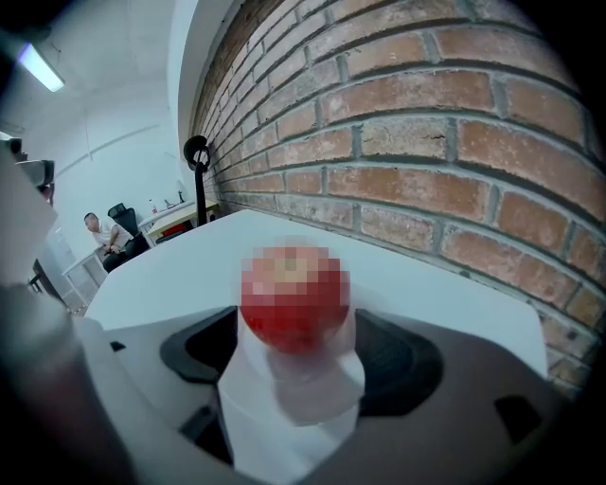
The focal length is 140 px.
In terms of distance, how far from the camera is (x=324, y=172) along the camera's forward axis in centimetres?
23.5

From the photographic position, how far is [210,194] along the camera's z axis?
112.4 cm

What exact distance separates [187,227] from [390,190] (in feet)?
4.72

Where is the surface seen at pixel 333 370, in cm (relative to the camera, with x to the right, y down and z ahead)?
(2.8, 10.1, 8.8)

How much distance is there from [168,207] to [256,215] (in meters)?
2.05

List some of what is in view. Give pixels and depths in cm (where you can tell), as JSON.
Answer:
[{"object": "brick wall", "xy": [425, 142]}, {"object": "apple", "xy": [293, 298], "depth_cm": 6.7}]

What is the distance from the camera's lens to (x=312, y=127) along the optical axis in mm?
206

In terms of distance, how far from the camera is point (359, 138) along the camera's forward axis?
16.4 cm

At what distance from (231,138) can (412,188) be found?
0.59 metres

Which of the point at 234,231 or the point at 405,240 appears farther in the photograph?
the point at 234,231

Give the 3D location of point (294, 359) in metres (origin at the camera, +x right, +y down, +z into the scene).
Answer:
(-0.003, 0.099, 0.100)

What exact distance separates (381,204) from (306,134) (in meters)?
0.18

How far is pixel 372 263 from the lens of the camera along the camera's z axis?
18.8 centimetres

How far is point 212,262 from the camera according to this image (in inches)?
9.88

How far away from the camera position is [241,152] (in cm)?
42.1

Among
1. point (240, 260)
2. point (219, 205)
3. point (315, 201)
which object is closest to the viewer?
point (240, 260)

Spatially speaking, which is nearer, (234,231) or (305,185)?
(305,185)

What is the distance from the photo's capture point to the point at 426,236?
15.1 cm
